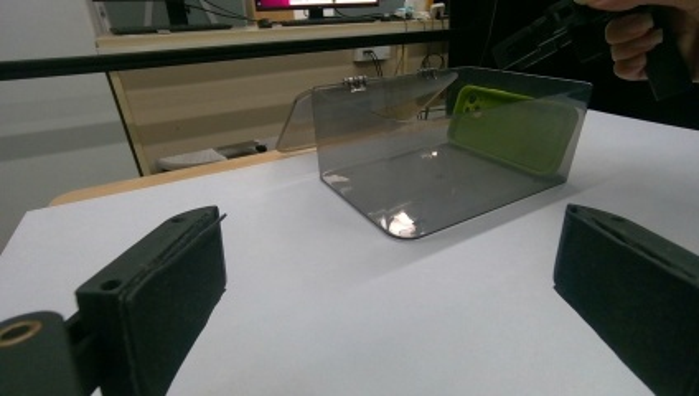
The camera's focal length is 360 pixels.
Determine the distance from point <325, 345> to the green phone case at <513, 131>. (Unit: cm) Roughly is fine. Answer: ~22 centimetres
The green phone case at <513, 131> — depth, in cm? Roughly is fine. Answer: ~29 centimetres
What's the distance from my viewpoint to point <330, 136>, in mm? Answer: ~340 millimetres
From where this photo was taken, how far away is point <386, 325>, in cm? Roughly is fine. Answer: ~21 centimetres
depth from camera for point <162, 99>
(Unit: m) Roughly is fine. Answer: ~1.25 metres
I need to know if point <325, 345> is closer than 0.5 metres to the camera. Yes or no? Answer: yes
